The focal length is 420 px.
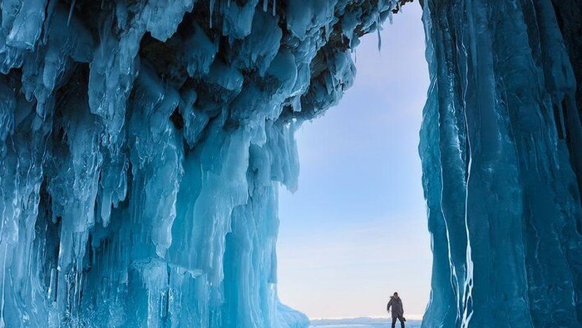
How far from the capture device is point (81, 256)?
690 cm

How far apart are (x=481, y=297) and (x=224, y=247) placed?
641 cm

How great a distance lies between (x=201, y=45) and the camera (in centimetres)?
595

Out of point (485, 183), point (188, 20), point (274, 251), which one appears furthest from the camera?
point (274, 251)

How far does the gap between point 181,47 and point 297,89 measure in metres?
1.99

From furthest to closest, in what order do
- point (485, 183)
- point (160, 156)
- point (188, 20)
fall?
1. point (160, 156)
2. point (188, 20)
3. point (485, 183)

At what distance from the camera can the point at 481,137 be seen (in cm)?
218

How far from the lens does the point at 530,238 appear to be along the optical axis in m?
1.97

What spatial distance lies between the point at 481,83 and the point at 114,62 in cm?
401

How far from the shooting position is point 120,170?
7004 mm

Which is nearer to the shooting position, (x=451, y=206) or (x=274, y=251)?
(x=451, y=206)

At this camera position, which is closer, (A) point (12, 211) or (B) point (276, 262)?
(A) point (12, 211)

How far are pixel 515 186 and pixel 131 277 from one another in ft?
25.0

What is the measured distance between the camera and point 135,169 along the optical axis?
23.4ft

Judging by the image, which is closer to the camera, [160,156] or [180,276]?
[160,156]

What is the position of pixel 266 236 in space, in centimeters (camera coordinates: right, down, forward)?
(-53, 168, 969)

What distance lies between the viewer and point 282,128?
9370 millimetres

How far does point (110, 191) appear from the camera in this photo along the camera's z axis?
7.05 metres

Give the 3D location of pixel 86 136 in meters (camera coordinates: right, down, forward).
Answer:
(-2.67, -0.33, 5.99)

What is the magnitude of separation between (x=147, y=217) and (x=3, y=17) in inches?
152

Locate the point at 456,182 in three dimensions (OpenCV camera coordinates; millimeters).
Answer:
(1205, 138, 2971)

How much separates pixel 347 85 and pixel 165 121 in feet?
11.3

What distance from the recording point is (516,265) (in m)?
1.95
